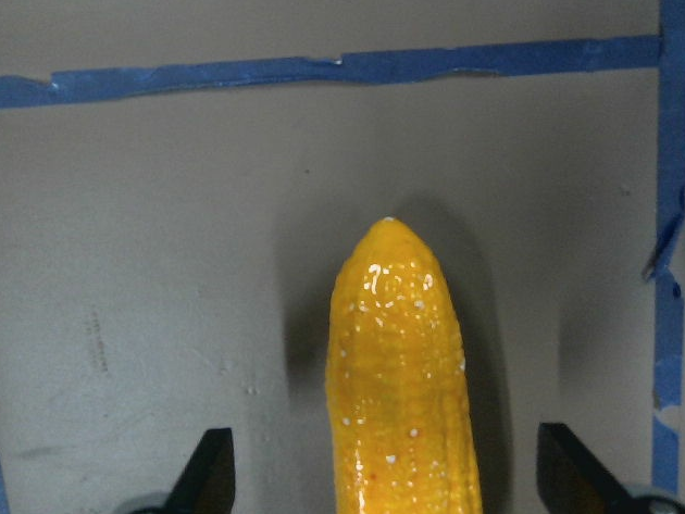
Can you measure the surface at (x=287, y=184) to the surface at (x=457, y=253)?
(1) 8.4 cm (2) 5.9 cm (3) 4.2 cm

2

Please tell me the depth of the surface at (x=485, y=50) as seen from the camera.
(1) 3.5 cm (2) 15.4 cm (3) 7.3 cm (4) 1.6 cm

2

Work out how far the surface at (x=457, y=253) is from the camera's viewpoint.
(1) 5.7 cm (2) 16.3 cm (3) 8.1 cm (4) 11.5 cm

2

